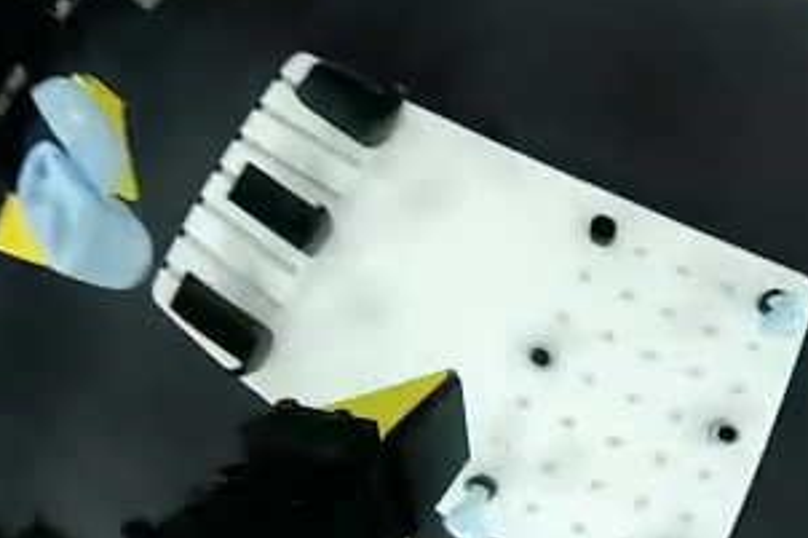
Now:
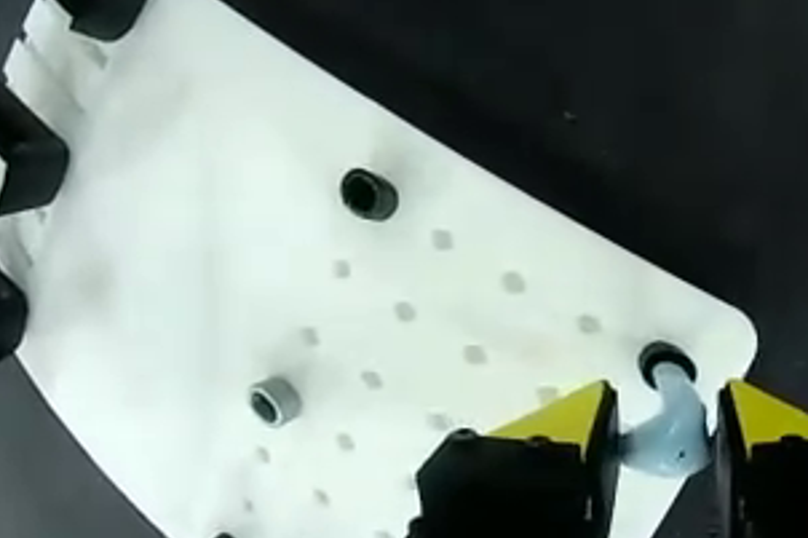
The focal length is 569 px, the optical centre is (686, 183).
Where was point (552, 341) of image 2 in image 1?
[711, 301]
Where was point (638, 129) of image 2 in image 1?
[737, 192]
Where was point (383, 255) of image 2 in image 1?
[611, 265]
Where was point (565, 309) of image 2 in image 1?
[716, 283]
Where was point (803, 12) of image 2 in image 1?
out of view
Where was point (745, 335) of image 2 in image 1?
out of view
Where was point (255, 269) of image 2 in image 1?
[521, 282]
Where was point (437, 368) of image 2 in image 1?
[647, 325]
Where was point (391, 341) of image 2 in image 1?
[619, 313]
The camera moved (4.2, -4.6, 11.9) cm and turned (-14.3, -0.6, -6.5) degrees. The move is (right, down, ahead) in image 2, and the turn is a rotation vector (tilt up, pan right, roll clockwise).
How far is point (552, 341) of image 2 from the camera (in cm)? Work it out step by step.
Match in image 1: (711, 301)
Lens distortion: too large to triangulate
Depth ≈ 12.6 cm
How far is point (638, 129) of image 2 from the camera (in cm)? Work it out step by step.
Match in image 1: (737, 192)
Lens distortion: small
Corrected for the turn = (737, 192) rotated by (14.3, 0.6, 6.5) degrees = (751, 54)
Shift in x = 751 - 638 = 113 px
Pixels from centre = 751 - 686 = 65 px
Depth = (focal length · move right - pixels from centre · move ahead) / shift = (569 · 4.2 - 65 · 11.9) / 113 = (2389.8 - 773.5) / 113 = 1616.3 / 113 = 14.3 cm
